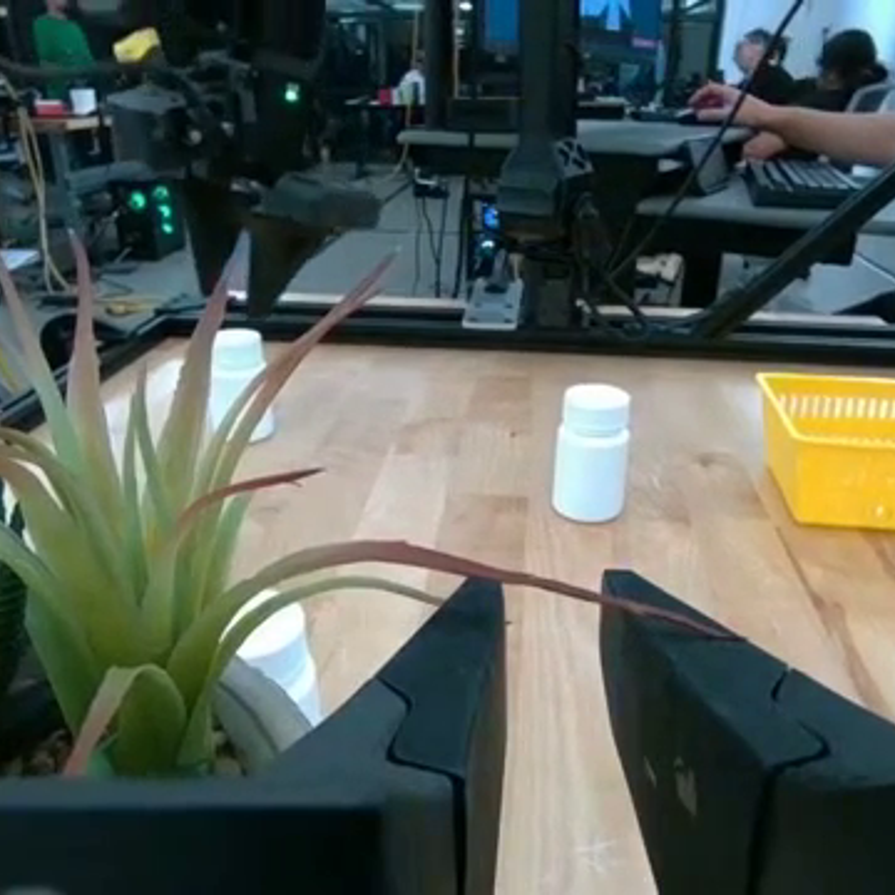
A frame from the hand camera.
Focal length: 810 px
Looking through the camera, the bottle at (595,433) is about 0.439 m away.
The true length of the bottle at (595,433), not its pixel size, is 0.077 m.
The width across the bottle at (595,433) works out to 0.038 m.
